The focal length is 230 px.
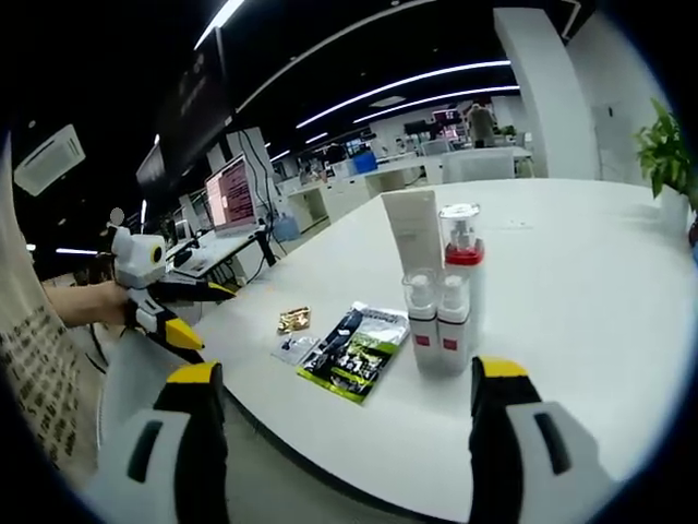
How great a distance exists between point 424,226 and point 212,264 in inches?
20.38

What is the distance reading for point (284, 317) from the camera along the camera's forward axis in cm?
42.4

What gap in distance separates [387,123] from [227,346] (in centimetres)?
593.8

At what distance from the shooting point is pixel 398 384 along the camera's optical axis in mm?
225

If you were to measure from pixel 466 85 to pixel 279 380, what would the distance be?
19.913 ft

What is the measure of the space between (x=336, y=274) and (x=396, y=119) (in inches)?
225.44

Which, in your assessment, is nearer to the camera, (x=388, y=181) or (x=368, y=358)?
(x=368, y=358)

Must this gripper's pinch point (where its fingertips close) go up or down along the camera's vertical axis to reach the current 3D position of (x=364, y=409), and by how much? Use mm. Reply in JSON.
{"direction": "down", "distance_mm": 106}

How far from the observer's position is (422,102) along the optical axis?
14.214ft

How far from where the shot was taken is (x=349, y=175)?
297.0 centimetres

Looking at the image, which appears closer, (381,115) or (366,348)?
(366,348)

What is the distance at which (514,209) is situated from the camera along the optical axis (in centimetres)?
53.1

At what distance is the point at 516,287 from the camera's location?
0.282 m

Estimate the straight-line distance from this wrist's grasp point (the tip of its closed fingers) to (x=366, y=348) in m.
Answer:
0.173

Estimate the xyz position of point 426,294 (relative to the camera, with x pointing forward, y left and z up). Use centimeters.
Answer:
(19.1, -7.1, -3.0)

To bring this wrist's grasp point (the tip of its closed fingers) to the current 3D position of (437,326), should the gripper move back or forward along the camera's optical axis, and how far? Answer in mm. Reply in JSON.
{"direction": "forward", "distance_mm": 69}

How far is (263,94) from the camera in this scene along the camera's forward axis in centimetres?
303.2

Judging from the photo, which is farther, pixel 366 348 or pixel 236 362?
pixel 236 362

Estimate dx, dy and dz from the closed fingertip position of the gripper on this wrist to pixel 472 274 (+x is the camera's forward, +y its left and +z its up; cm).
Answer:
(5.8, -10.4, 4.2)

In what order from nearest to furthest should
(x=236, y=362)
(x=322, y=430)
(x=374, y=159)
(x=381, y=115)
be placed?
(x=322, y=430)
(x=236, y=362)
(x=374, y=159)
(x=381, y=115)

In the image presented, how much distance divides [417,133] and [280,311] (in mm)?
5232

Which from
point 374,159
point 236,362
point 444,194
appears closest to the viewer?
point 236,362

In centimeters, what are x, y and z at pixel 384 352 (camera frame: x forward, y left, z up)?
(27.3, -4.9, -11.7)

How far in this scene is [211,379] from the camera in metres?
0.077

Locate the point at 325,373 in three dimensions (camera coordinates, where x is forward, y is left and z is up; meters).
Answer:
(0.270, 0.027, -0.147)

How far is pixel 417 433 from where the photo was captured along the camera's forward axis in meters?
0.163

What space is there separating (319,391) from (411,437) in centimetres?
12.9
